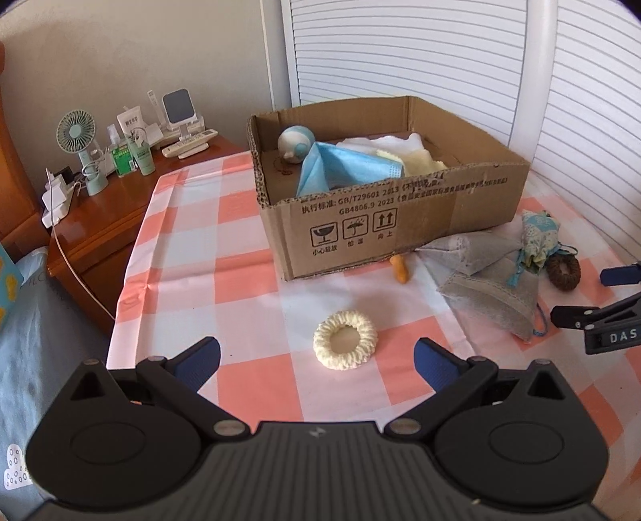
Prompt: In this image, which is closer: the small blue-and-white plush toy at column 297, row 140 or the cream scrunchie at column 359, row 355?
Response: That's the cream scrunchie.

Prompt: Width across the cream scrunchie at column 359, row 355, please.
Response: Just about 4.3 centimeters.

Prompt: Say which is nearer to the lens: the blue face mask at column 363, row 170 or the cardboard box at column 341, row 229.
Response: The cardboard box, by the look of it.

